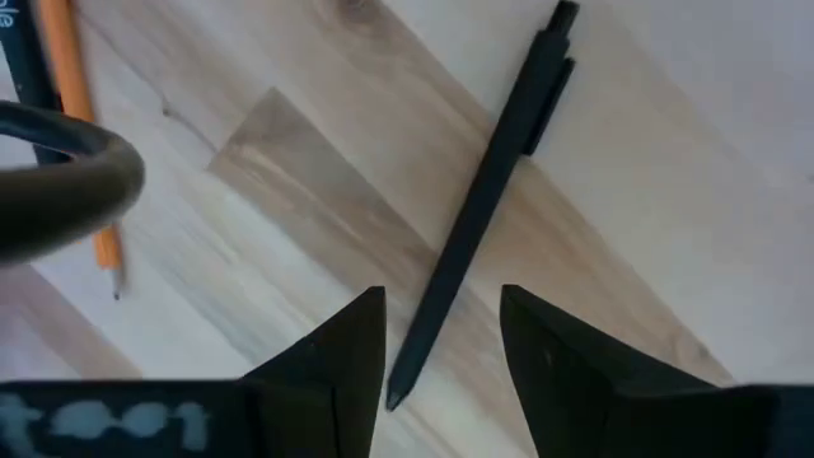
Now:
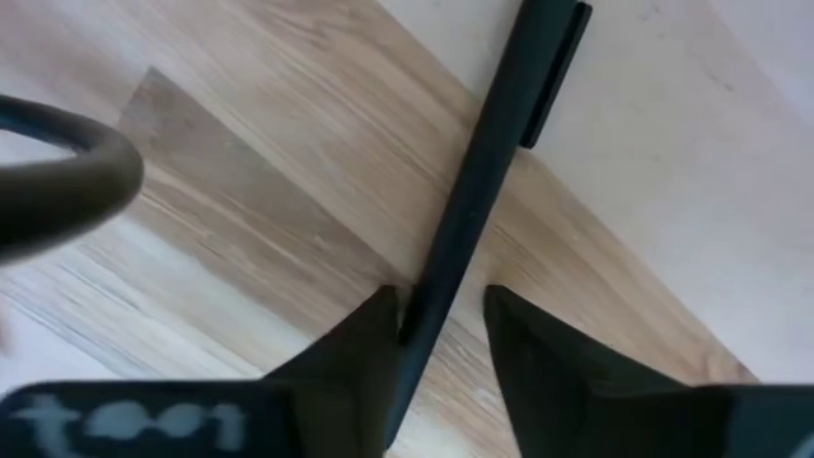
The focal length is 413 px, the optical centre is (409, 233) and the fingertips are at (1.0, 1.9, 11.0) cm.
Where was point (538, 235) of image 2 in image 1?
[537, 225]
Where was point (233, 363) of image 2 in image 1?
[292, 314]
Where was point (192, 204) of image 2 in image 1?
[283, 183]
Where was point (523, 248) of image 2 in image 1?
[525, 235]
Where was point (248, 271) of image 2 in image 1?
[316, 238]
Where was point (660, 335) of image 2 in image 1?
[634, 316]
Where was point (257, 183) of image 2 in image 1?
[334, 173]
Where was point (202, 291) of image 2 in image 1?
[279, 253]
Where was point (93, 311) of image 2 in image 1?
[196, 263]
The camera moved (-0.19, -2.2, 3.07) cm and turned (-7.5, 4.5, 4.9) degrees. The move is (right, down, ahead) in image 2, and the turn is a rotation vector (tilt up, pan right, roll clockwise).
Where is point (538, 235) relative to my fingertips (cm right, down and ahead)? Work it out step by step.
Match in image 1: (537, 225)
Lens distortion: small
Corrected for the turn = (537, 225) rotated by (7.5, -4.5, -4.9) degrees = (500, 162)
Shift in y = 162 - 235 = -73 px
Pixels from centre = 162 - 233 = -71 px
Depth = (focal length * move down - pixels from centre * move ahead) / shift = (413 * (-2.2) - (-71) * 3.07) / (-73) = (-908.6 - (-217.97)) / (-73) = -690.63 / (-73) = 9.5 cm
Right of the camera = (x - centre x) * depth / focal length = (538 - 409) * 9.5 / 413 = 3.0 cm
Down from the camera = (y - centre y) * depth / focal length = (235 - 233) * 9.5 / 413 = 0.0 cm
From the fingertips = (right, down, depth) - fingertips = (3.0, 0.0, 9.5) - (1.0, 1.9, 11.0) = (2.0, -1.9, -1.5) cm
Between the fingers? no
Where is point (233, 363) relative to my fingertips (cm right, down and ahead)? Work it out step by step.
Match in image 1: (292, 314)
Lens distortion: small
Corrected for the turn = (292, 314) rotated by (7.5, -4.5, -4.9) degrees = (264, 271)
Shift in y = 271 - 363 = -92 px
Pixels from centre = 271 - 233 = 38 px
Depth = (focal length * move down - pixels from centre * move ahead) / shift = (413 * (-2.2) - 38 * 3.07) / (-92) = (-908.6 - 116.66) / (-92) = -1025.26 / (-92) = 11.1 cm
Right of the camera = (x - centre x) * depth / focal length = (233 - 409) * 11.1 / 413 = -4.7 cm
Down from the camera = (y - centre y) * depth / focal length = (363 - 233) * 11.1 / 413 = 3.5 cm
From the fingertips = (right, down, depth) - fingertips = (-4.7, 3.5, 11.1) - (1.0, 1.9, 11.0) = (-5.7, 1.6, 0.1) cm
Between the fingers? no
